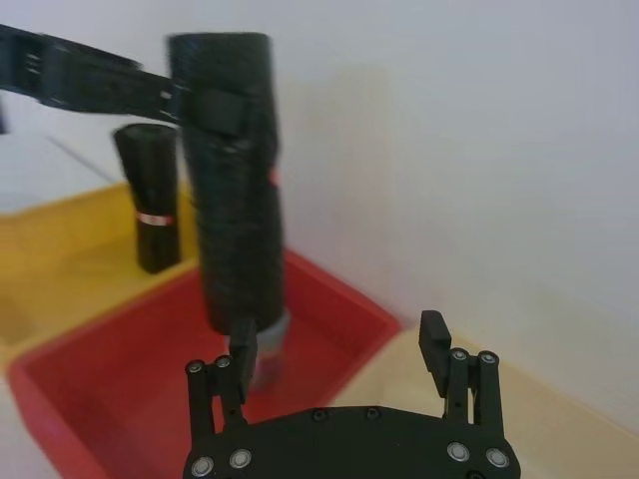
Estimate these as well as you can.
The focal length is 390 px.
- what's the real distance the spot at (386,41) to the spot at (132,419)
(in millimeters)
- 347 millimetres
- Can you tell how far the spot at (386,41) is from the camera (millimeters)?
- 292 millimetres
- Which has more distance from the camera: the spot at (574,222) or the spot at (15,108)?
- The spot at (15,108)
